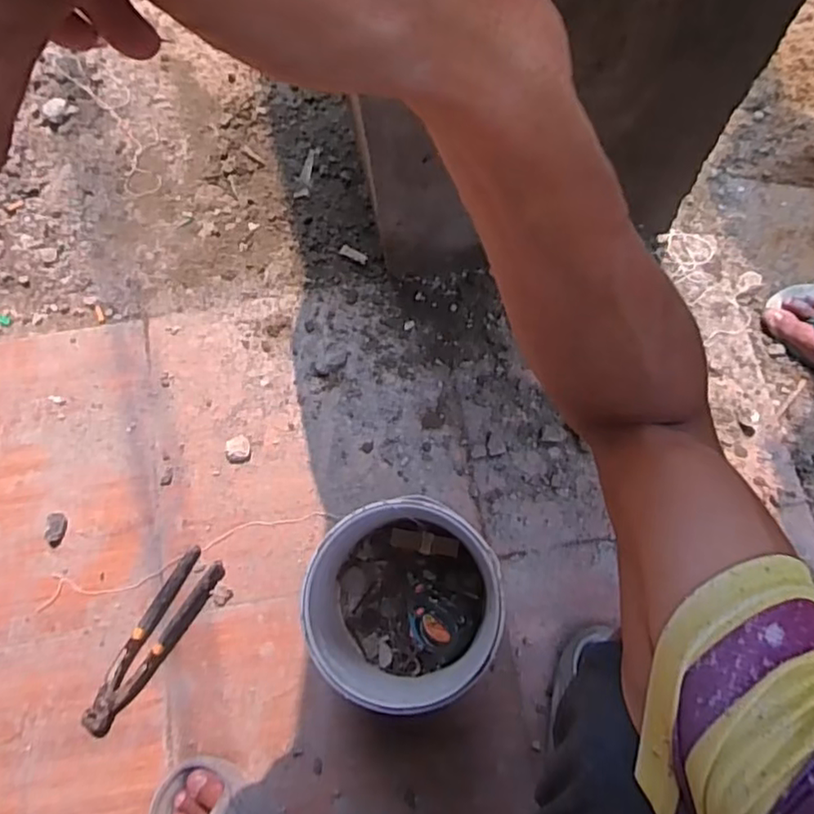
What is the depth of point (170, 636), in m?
0.73
